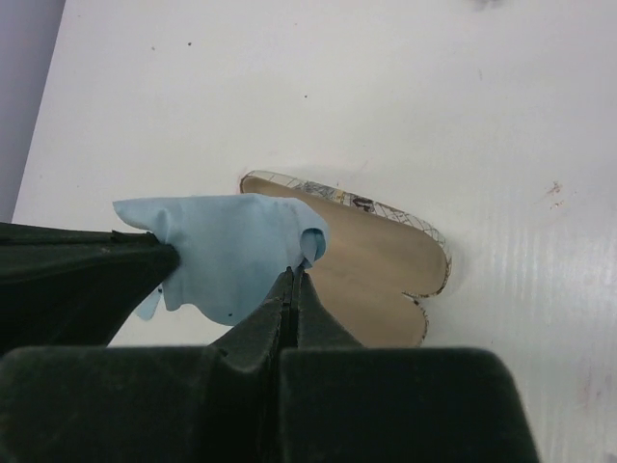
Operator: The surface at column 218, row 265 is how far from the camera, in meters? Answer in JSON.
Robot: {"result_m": 0.169}
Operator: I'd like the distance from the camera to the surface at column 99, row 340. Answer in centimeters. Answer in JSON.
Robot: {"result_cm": 14.8}
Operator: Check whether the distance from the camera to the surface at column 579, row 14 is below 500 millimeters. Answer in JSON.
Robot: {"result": true}
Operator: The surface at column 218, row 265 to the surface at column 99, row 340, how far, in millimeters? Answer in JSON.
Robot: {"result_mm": 54}
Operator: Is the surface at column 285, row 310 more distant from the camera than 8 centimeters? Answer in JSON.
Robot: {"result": true}
